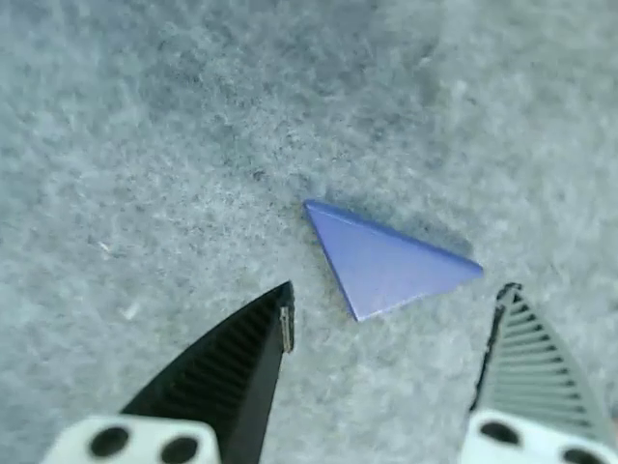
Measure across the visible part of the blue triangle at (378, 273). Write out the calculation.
Physical size ≈ 3.4 cm
Edge pixels: (360, 320), (396, 231)
Size in the image = √((396 − 360)² + (320 − 231)²) = 96 px
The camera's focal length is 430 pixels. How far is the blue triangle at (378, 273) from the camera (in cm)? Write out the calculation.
Distance = focal length × physical size ÷ size in the image = 430 × 3.4 ÷ 96 = 15.2 cm
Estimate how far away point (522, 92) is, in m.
0.140
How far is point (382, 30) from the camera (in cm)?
13.4
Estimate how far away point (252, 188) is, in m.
0.148
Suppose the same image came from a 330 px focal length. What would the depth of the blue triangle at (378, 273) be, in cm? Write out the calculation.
Distance = focal length × physical size ÷ size in the image = 330 × 3.4 ÷ 96 = 11.7 cm
